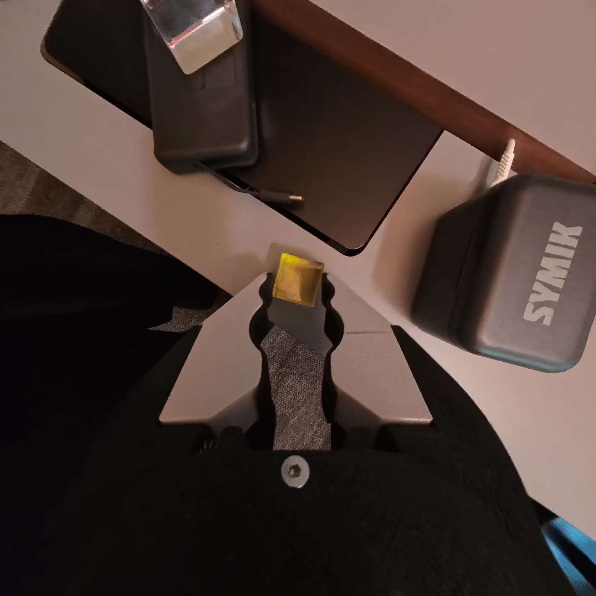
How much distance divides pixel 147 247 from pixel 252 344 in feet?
3.252

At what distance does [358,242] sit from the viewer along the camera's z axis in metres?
0.159

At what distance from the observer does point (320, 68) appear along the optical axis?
0.510 ft

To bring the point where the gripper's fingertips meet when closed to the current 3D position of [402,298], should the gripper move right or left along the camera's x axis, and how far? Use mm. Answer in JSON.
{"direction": "right", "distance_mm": 67}

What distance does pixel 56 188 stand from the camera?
0.911 m

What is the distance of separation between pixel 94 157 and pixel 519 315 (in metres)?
0.257

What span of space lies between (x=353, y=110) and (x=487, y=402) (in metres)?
0.201

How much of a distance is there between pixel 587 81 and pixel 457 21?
3.22 inches

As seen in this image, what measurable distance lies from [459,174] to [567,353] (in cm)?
11.2

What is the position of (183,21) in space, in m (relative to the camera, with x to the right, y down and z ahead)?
(-0.053, -0.128, 0.116)

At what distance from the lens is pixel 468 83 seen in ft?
0.488

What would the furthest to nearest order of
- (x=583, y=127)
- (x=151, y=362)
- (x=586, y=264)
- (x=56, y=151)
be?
(x=151, y=362), (x=56, y=151), (x=583, y=127), (x=586, y=264)

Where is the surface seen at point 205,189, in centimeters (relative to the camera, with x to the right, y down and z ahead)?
(-6.1, -7.2, 16.5)

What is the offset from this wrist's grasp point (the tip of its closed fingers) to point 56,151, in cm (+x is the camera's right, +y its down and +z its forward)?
(-16.5, -8.7, 1.8)

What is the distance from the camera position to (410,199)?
0.511 feet

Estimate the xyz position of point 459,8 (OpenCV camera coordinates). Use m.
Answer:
(0.095, -0.170, 0.147)

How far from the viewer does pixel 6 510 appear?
4.46 inches

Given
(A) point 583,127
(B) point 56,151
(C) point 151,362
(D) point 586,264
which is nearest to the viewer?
(D) point 586,264

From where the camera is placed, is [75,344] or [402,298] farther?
[75,344]

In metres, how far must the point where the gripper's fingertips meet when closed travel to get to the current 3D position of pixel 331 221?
0.042

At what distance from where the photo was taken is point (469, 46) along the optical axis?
0.147 meters

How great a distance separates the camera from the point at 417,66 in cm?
15.0

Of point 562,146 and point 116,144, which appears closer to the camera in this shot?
point 562,146

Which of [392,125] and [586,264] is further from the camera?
[392,125]

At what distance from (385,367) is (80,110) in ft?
0.805

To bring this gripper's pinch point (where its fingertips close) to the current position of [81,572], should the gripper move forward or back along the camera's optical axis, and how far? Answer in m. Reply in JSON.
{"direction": "back", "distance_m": 0.115}

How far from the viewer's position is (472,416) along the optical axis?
64 millimetres
